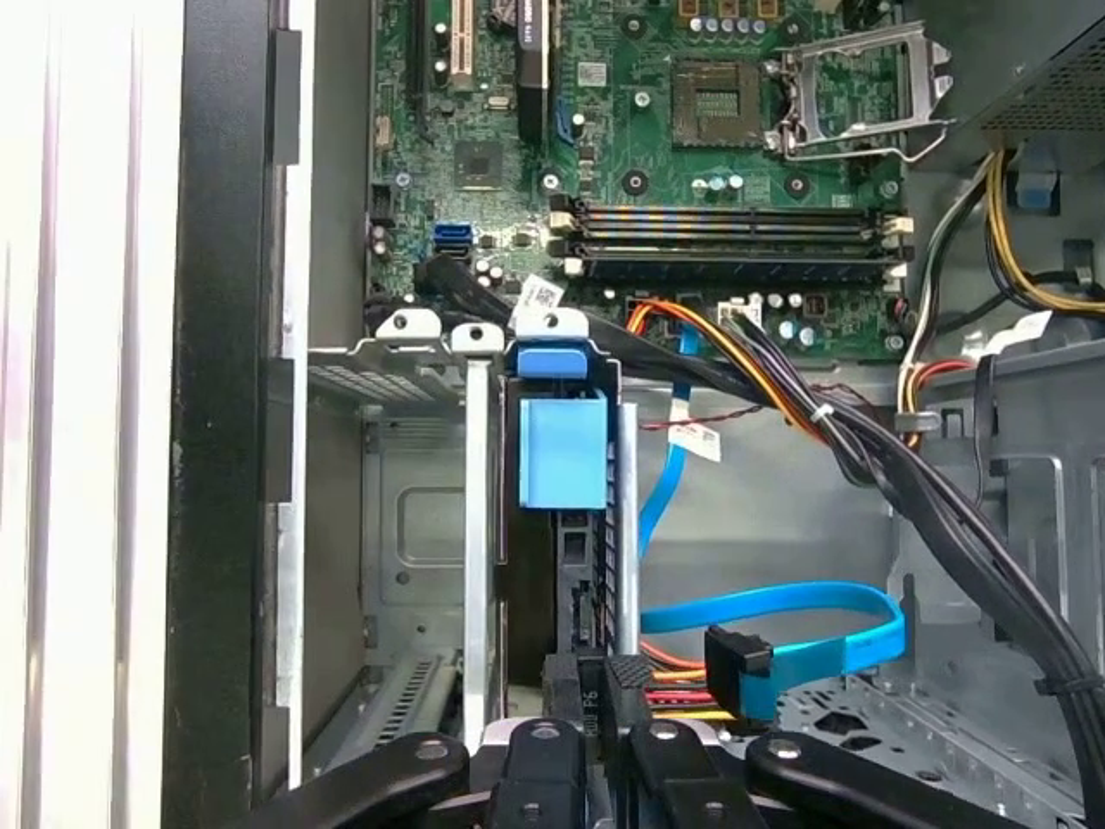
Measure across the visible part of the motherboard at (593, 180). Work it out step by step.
Actual span ≈ 24.2 cm
Endpoints: (373, 180), (900, 180)
Span in the image = 900 − 373 = 527 px
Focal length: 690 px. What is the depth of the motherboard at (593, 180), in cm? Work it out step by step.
Distance = focal length × actual span / span in the image = 690 × 24.2 / 527 = 31.7 cm
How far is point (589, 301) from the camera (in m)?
0.306
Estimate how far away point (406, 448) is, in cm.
31.5
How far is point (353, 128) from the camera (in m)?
0.276
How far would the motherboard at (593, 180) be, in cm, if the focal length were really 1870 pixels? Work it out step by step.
Distance = focal length × actual span / span in the image = 1870 × 24.2 / 527 = 85.9 cm
